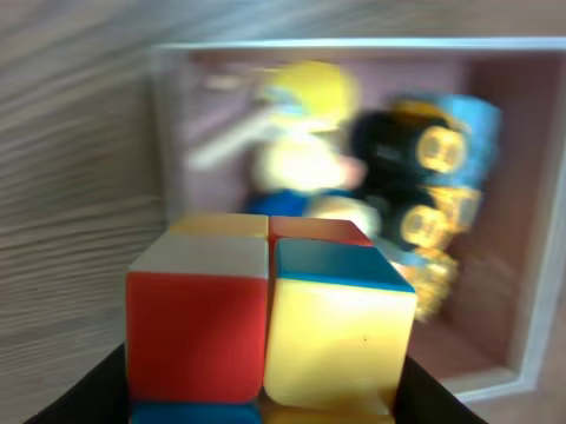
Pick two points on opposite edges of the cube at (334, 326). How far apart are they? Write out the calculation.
Real size ≈ 2.5 cm
Edges: (270, 320), (409, 333)
Size in pixels = √((409 − 270)² + (333 − 320)²) = 140 px
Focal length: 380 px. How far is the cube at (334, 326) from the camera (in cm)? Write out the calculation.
Depth = focal length × real size / size in pixels = 380 × 2.5 / 140 = 6.8 cm
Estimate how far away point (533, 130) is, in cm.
20.0
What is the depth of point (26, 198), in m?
0.23
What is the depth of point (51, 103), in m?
0.22
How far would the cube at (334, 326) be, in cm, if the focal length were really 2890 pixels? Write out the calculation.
Depth = focal length × real size / size in pixels = 2890 × 2.5 / 140 = 51.6 cm
